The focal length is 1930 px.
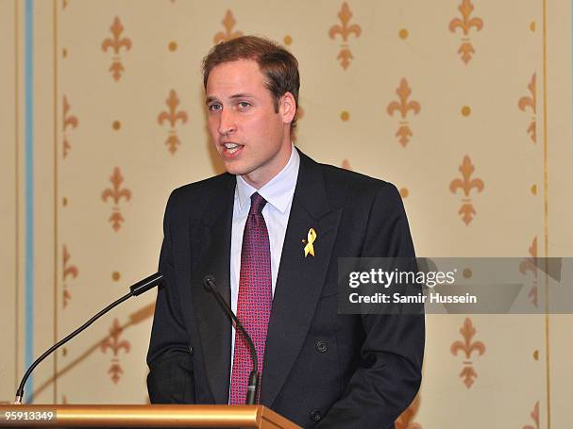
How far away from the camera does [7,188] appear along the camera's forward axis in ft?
25.2

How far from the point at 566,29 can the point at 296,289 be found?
2.44m

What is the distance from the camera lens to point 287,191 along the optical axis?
534 cm

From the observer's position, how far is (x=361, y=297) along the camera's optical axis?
4969mm

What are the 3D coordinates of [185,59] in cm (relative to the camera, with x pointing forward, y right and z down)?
(754, -40, -61)

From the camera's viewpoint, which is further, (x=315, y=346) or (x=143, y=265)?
(x=143, y=265)

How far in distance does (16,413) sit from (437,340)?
375 centimetres

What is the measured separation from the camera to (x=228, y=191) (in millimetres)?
5523

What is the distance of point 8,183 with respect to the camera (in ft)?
25.2

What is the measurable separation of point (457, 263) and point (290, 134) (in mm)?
1705

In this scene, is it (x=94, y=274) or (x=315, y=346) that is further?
(x=94, y=274)

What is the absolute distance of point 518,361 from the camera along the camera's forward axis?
7.04 metres

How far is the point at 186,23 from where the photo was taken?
24.7ft

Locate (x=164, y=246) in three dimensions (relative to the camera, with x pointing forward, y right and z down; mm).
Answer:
(5519, -349, 92)

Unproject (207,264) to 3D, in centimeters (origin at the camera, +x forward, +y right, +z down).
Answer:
(521, -21, 14)

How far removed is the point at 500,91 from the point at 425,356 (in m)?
1.02

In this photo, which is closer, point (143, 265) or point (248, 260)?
point (248, 260)

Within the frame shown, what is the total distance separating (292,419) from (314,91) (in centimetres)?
267

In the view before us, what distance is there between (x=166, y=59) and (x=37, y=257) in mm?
939

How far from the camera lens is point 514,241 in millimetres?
7028

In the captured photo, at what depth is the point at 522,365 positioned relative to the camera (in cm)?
704
